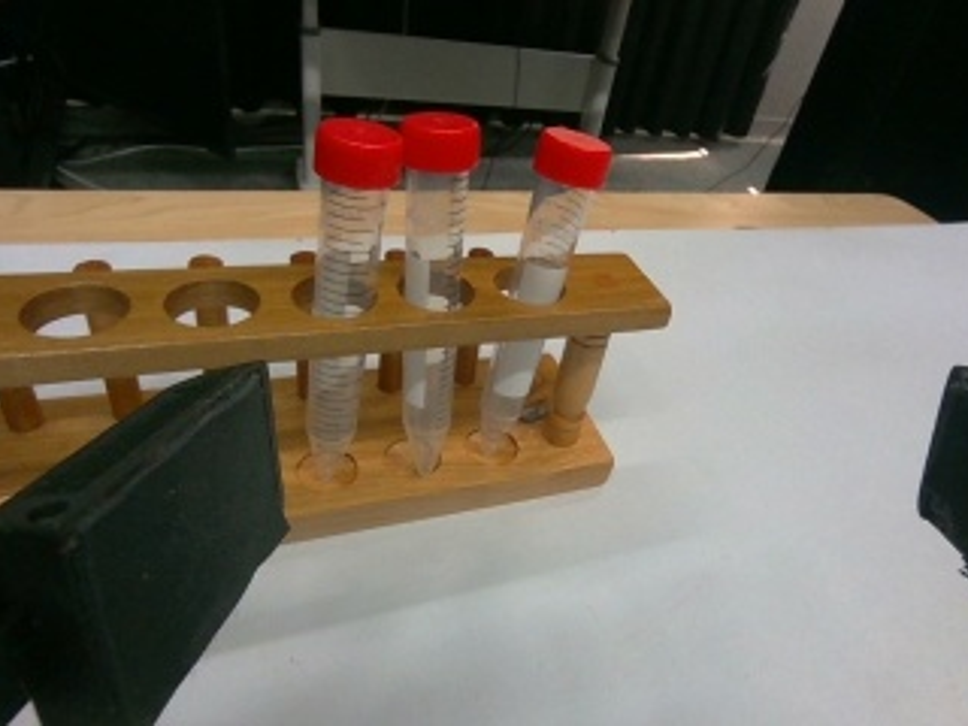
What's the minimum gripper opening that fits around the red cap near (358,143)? 2.0 centimeters
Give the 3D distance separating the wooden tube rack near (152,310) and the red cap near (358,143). 6.7 centimeters
